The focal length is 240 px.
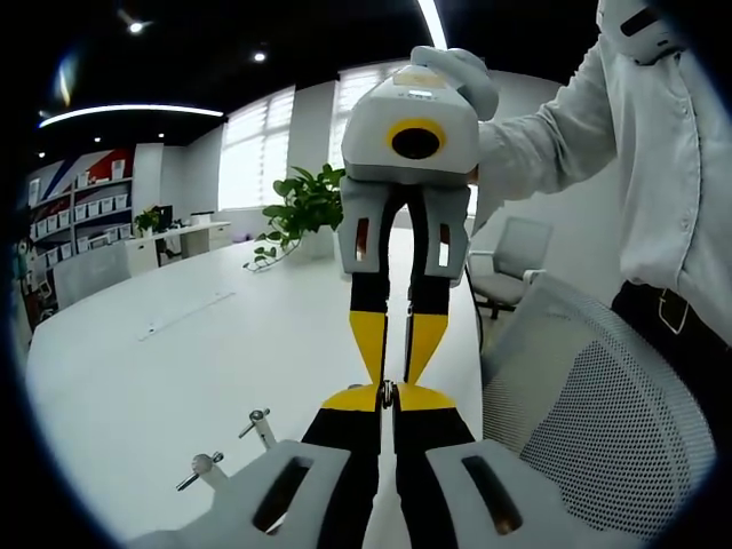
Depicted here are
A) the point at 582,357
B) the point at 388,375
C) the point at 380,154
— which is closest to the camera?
the point at 380,154

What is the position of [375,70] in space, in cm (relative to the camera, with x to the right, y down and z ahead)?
(-9.8, -242.2, 203.5)

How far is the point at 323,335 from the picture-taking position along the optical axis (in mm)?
388

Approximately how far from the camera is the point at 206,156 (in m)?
3.158

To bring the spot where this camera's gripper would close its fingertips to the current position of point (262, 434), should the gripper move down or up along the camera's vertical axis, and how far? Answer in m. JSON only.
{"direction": "down", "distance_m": 0.070}

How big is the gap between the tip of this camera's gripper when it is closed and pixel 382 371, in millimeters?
20

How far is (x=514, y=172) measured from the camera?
212 millimetres

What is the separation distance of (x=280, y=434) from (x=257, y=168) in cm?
364.2

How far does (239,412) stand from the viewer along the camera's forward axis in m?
0.207

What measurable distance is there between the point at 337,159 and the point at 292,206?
6.480ft

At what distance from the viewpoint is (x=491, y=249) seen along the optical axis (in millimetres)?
2214

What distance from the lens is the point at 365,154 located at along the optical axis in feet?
0.369

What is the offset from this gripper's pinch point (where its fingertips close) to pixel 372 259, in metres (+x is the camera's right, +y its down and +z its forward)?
(-0.010, -0.070, 0.023)

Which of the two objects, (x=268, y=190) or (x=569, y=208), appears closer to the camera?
(x=569, y=208)

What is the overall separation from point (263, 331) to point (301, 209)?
20.59 inches

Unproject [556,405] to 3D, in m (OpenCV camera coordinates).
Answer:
(0.180, 0.133, 0.178)

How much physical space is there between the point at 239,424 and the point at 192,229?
3217mm

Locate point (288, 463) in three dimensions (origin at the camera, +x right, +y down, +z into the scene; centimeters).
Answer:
(-2.5, 5.0, 4.6)

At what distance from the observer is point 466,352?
13.96 inches

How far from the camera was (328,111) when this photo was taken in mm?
2302

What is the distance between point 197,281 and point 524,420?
33.04 inches

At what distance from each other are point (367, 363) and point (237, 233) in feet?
12.853

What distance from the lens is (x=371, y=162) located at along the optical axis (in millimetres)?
119

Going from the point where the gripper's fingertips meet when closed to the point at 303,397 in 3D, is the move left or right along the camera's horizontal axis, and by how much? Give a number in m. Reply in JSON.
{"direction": "left", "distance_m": 0.100}

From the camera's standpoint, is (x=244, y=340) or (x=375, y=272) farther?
(x=244, y=340)

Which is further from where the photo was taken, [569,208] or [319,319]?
[569,208]

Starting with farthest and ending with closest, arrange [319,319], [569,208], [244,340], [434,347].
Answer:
[569,208] > [319,319] > [244,340] > [434,347]
